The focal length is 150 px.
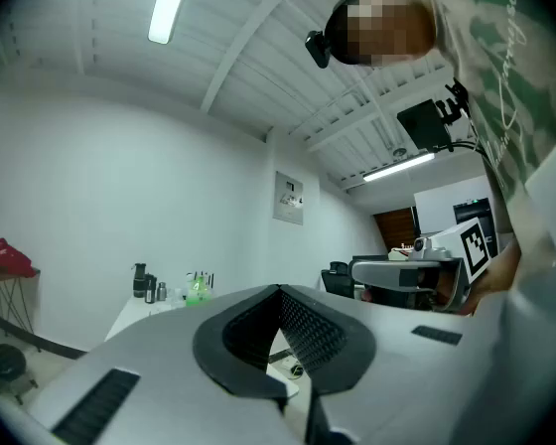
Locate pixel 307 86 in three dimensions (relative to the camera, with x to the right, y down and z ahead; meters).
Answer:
(0.334, -1.527, 1.307)

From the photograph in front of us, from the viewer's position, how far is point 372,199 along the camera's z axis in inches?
126.61

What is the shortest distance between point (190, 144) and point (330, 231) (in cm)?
253.6

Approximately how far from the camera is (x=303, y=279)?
5.827 feet

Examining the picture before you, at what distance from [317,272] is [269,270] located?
776 mm

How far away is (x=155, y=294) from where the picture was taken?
86.8cm

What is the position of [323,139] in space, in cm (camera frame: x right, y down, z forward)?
(66.1, -120.4, 195.2)

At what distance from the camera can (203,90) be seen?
1305 millimetres

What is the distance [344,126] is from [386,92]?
27.25 inches

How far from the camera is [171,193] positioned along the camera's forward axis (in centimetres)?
120.9

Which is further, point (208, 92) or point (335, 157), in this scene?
point (335, 157)

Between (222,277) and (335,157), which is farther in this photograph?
(335,157)

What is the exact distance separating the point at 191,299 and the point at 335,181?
3.430 meters

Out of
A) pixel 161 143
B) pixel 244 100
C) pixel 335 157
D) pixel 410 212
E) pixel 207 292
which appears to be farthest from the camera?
pixel 410 212

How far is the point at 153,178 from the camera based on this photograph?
1.110 meters

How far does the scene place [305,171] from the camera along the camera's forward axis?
2112 millimetres

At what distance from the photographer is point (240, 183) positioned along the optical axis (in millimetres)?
1676

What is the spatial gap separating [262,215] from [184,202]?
0.820m

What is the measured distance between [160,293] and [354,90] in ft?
8.967

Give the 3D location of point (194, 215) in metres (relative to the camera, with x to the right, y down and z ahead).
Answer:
(-0.801, -0.064, 1.325)

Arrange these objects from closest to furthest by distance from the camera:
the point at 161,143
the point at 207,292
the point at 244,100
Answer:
the point at 207,292 → the point at 161,143 → the point at 244,100

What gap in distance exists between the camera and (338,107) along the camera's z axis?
1.535 m
